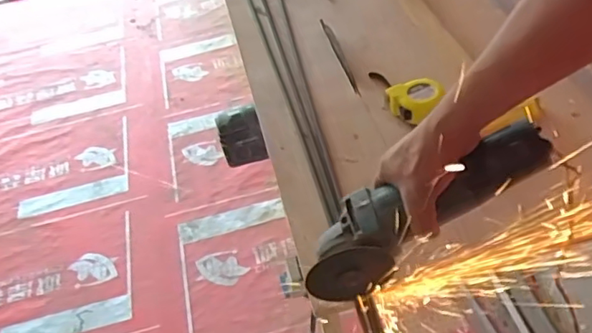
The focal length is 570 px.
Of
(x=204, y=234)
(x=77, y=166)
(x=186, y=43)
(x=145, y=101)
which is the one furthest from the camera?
(x=186, y=43)

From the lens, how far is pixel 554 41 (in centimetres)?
43.8

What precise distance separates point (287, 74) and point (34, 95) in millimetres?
1716

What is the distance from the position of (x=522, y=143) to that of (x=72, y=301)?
142.2 centimetres

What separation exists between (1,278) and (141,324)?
454mm

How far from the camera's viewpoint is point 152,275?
1671 millimetres

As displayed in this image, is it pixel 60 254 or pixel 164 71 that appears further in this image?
pixel 164 71

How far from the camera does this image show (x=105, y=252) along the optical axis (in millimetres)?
1725

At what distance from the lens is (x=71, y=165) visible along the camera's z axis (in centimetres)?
200.9

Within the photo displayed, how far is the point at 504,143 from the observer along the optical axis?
54.9 centimetres

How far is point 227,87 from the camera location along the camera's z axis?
232.0 centimetres

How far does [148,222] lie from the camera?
5.880ft

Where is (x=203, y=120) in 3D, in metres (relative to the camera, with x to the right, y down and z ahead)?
(-0.348, -0.175, 2.154)

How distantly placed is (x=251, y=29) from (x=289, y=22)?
2.97 inches

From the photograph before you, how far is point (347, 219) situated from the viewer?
1.961ft

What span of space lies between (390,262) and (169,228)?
1.300 m

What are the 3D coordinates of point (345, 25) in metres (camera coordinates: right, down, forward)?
(0.089, -0.250, 1.013)

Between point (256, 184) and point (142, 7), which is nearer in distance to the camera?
point (256, 184)

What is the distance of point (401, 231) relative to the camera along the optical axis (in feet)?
1.837

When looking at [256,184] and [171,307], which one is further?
[256,184]

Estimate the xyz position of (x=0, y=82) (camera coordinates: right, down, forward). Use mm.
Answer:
(-1221, -345, 2353)

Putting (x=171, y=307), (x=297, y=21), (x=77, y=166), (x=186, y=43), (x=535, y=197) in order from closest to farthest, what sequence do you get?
(x=535, y=197)
(x=297, y=21)
(x=171, y=307)
(x=77, y=166)
(x=186, y=43)

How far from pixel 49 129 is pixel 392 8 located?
160.4 centimetres
